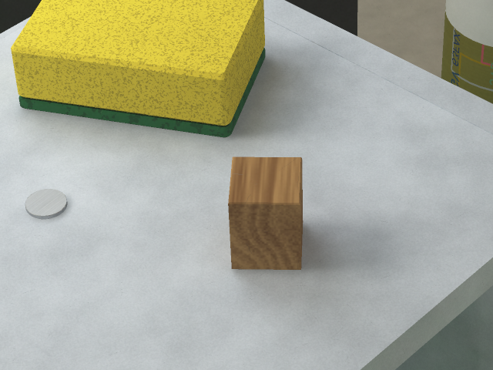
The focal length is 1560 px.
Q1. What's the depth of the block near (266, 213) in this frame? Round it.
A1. around 62 centimetres

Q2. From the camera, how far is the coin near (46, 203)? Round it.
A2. around 68 centimetres

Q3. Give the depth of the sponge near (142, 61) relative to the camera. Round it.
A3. around 70 centimetres

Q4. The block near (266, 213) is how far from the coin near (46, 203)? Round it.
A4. around 11 centimetres

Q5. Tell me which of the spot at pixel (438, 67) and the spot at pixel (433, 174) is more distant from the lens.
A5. the spot at pixel (438, 67)

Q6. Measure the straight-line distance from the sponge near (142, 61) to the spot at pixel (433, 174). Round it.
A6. around 14 centimetres

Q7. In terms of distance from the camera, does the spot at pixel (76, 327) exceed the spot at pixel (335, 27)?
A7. no

